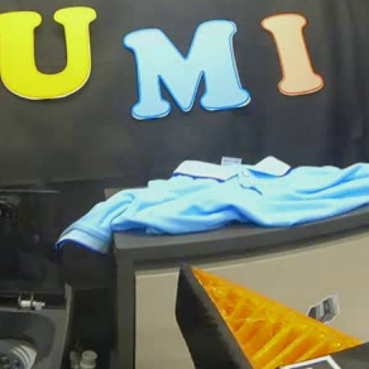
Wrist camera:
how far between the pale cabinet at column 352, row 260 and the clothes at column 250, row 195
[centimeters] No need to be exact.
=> 15 centimeters
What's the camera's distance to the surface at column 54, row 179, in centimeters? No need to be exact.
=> 113 centimeters
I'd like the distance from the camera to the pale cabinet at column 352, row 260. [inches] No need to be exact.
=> 17 inches
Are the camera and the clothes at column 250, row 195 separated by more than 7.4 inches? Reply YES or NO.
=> YES
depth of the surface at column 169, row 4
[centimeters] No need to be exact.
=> 116 centimeters
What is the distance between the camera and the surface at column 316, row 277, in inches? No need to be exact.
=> 17 inches
